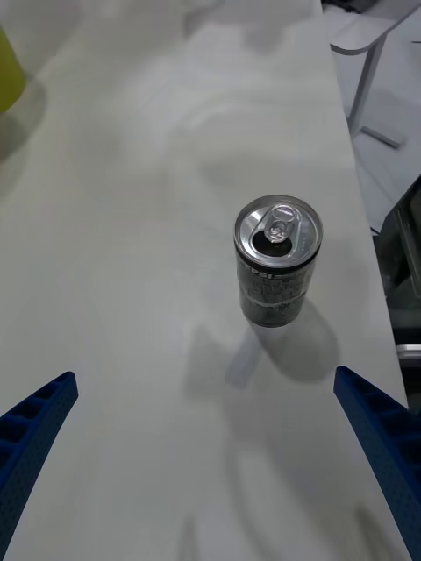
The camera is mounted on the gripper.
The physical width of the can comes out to 5 cm.
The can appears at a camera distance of 20 cm.
